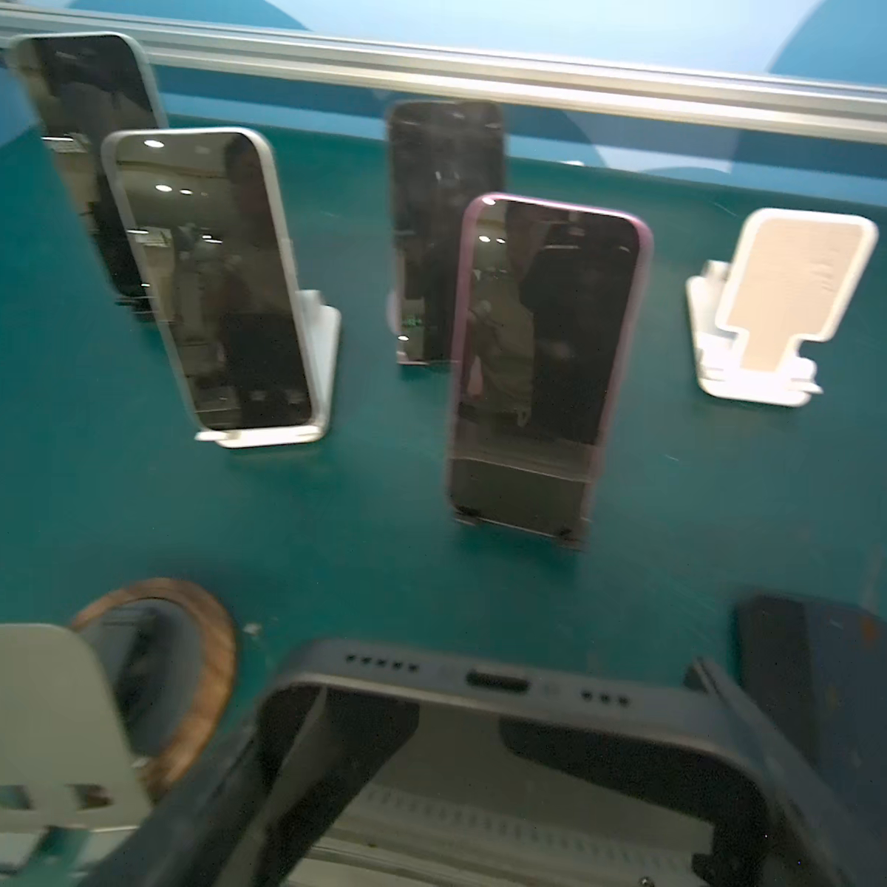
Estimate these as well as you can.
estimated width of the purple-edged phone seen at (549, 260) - 7.5cm
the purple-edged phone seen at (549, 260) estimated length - 14.6cm
